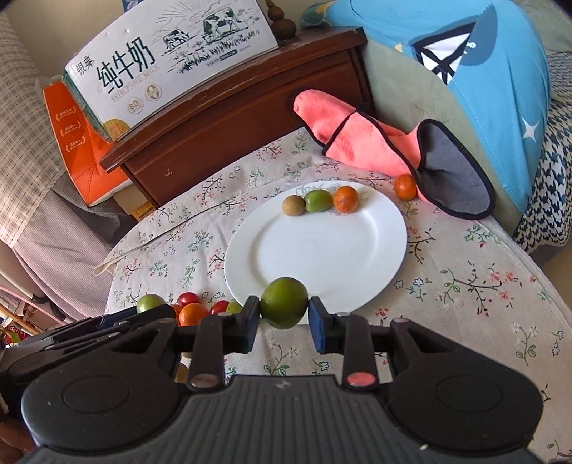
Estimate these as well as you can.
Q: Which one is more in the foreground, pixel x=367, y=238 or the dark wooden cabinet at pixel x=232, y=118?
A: Pixel x=367, y=238, by the look of it.
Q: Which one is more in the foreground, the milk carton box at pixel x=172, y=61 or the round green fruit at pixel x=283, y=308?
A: The round green fruit, by the look of it.
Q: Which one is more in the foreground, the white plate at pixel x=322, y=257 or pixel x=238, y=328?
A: Pixel x=238, y=328, by the look of it.
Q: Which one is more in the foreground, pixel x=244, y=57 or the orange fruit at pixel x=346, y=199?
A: The orange fruit at pixel x=346, y=199, by the look of it.
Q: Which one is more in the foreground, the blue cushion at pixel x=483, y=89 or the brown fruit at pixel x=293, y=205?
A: The blue cushion, by the look of it.
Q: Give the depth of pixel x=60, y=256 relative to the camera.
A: Somewhere near 50.4 cm.
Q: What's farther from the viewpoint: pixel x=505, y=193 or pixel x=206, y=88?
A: The more distant is pixel x=206, y=88.
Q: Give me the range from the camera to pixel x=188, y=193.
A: The depth is 43.6 cm.
